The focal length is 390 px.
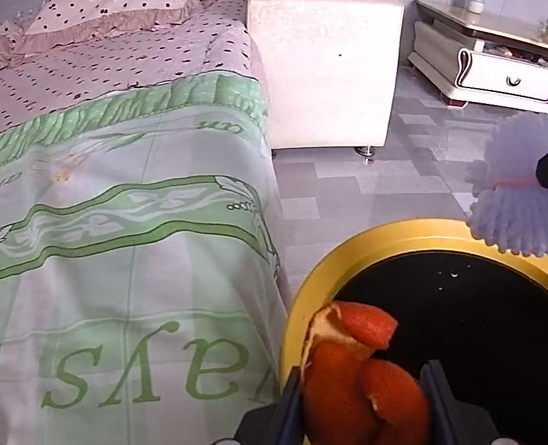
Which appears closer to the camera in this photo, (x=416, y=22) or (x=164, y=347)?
(x=164, y=347)

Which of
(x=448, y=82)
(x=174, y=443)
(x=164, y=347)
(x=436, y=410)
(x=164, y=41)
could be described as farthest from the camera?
(x=448, y=82)

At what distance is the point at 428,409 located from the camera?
86 millimetres

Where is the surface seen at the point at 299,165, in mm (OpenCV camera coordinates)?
(82, -191, 1301)

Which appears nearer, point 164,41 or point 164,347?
point 164,347

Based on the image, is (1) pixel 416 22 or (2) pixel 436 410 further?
(1) pixel 416 22

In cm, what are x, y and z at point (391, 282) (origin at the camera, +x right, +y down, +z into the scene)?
(9.9, 5.0, 31.3)

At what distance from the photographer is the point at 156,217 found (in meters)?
0.364

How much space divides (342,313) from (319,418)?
0.105 ft

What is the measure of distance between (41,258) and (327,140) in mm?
1077

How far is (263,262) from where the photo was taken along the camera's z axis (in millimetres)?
370

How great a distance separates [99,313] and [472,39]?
1876 mm

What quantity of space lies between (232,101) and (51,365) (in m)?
0.467

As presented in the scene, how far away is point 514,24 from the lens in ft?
5.763

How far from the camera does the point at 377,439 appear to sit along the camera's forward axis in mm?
85

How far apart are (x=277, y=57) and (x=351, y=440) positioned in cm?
114.4

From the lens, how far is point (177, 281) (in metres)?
0.307

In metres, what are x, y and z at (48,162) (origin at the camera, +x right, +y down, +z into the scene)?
(-0.344, -0.100, 0.510)

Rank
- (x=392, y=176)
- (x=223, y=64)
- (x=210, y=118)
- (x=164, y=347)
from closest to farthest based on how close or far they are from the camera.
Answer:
(x=164, y=347), (x=210, y=118), (x=223, y=64), (x=392, y=176)

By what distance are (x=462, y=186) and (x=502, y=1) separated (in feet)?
5.512

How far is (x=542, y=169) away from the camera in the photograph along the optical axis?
0.515ft

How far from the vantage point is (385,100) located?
119.1 cm

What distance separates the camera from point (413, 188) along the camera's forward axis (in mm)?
1195
